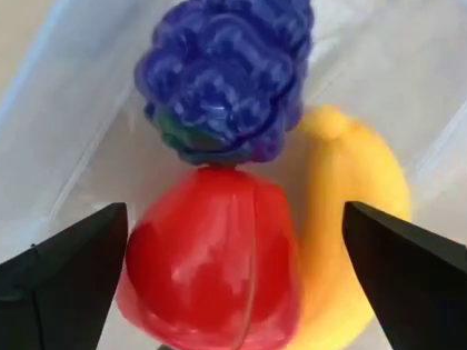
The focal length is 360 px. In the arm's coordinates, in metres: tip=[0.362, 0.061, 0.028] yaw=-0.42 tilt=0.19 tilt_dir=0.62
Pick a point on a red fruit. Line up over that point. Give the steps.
Red fruit: at (209, 286)
Going straight down, the gripper lands at: (234, 216)
Gap right in the picture: about -0.010 m
Gap up in the picture: about -0.011 m
Picture right, in the arm's axes = (cos(yaw), sin(yaw)) = (cos(-0.42), sin(-0.42)) = (0.913, -0.408)
Picture up, in the arm's axes = (-sin(yaw), cos(yaw)) = (0.408, 0.913)
Move = gap right * picture right + gap up * picture up = -0.010 * (0.913, -0.408) + (-0.011) * (0.408, 0.913) = (-0.014, -0.006) m
Goal = tip + move = (0.362, 0.061) + (-0.014, -0.006) = (0.348, 0.055) m
Distance to move = sqrt((-0.014)^2 + (-0.006)^2) = 0.015 m
Already lined up (within 0.02 m)? 0.015 < 0.02, so yes
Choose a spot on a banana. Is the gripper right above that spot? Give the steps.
Banana: at (355, 173)
Going straight down, the gripper lands at: (234, 216)
Gap right in the picture: about 0.039 m
Gap up in the picture: about 0.012 m
Picture right, in the arm's axes = (cos(yaw), sin(yaw)) = (cos(-0.42), sin(-0.42)) = (0.913, -0.408)
Picture up, in the arm's axes = (-sin(yaw), cos(yaw)) = (0.408, 0.913)
Move = gap right * picture right + gap up * picture up = 0.039 * (0.913, -0.408) + 0.012 * (0.408, 0.913) = (0.041, -0.005) m
Goal = tip + move = (0.362, 0.061) + (0.041, -0.005) = (0.403, 0.056) m
Distance to move = sqrt(0.041^2 + (-0.005)^2) = 0.041 m
Lined up (within 0.02 m)? 0.041 >= 0.02, so no
